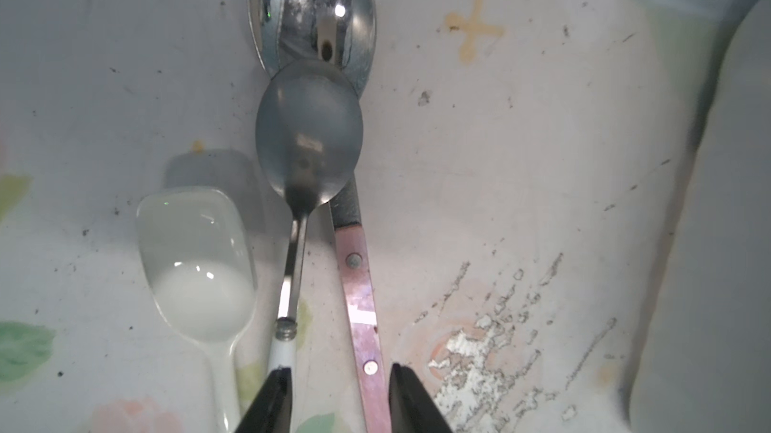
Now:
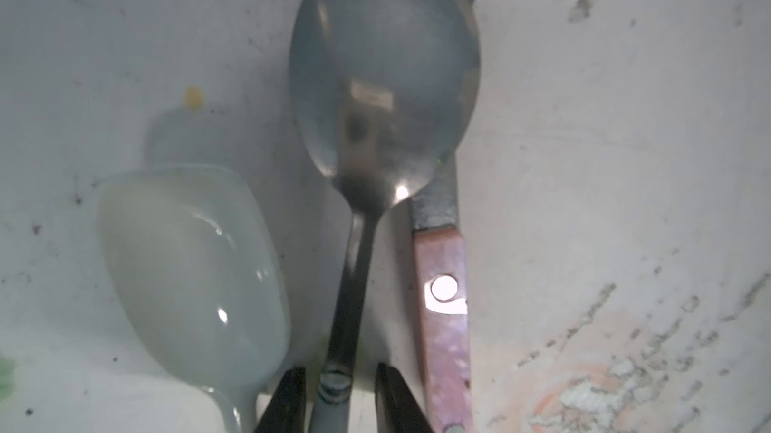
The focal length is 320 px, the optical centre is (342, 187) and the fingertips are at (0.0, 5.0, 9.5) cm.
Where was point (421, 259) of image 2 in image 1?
[339, 243]
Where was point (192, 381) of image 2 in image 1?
[189, 337]
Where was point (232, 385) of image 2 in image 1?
[217, 341]
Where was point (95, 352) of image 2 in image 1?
[116, 323]
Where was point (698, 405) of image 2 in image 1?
[538, 347]
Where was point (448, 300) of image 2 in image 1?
[357, 270]
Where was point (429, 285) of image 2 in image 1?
[345, 260]
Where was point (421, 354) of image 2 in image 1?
[346, 312]
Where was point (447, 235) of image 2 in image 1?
[353, 227]
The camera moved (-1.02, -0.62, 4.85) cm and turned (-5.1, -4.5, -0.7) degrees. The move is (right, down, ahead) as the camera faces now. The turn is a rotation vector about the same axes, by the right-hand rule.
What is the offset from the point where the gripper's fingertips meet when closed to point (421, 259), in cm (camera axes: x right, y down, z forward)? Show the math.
In image 1: (339, 243)
Lens distortion: small
Without the rotation = (339, 243) rotated by (5.1, 4.5, 0.7) degrees = (364, 214)
Disparity in x = 364 - 421 = -57 px
Pixels from centre = 364 - 342 = 22 px
Depth = (focal length * move right - pixels from centre * move ahead) / disparity = (320 * (-1.02) - 22 * 4.85) / (-57) = (-326.4 - 106.7) / (-57) = -433.1 / (-57) = 7.6 cm
Right of the camera = (x - centre x) * depth / focal length = (421 - 342) * 7.6 / 320 = 1.9 cm
Down from the camera = (y - centre y) * depth / focal length = (259 - 187) * 7.6 / 320 = 1.7 cm
From the fingertips = (right, down, depth) - fingertips = (1.9, 1.7, 7.6) - (0.0, 5.0, 9.5) = (1.9, -3.3, -1.9) cm
Between the fingers? no
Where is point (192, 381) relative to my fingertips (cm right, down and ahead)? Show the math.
In image 1: (189, 337)
Lens distortion: small
Without the rotation = (189, 337) rotated by (5.1, 4.5, 0.7) degrees = (222, 298)
Disparity in y = 298 - 381 = -83 px
Pixels from centre = 298 - 187 = 111 px
Depth = (focal length * move down - pixels from centre * move ahead) / disparity = (320 * (-0.62) - 111 * 4.85) / (-83) = (-198.4 - 538.35) / (-83) = -736.75 / (-83) = 8.9 cm
Right of the camera ≈ -4.1 cm
Down from the camera ≈ 5.0 cm
From the fingertips = (right, down, depth) - fingertips = (-4.1, 5.0, 8.9) - (0.0, 5.0, 9.5) = (-4.1, 0.0, -0.6) cm
Between the fingers? maybe
